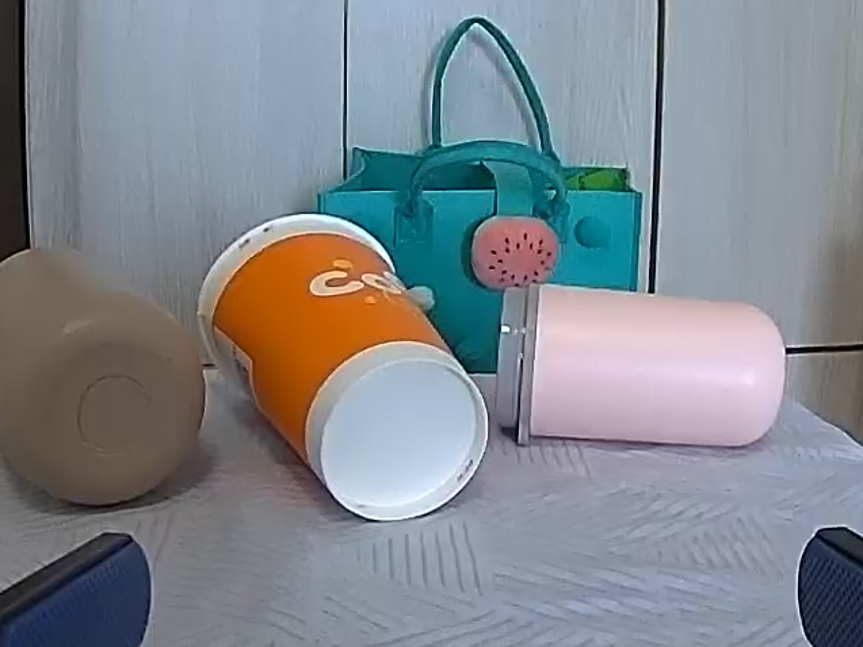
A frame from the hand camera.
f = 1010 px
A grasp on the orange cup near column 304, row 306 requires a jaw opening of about 64 mm.
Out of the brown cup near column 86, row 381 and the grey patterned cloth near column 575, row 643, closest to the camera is the grey patterned cloth.
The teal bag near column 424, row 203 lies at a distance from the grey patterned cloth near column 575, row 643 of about 654 mm.
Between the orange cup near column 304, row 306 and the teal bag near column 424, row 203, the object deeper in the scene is the teal bag.
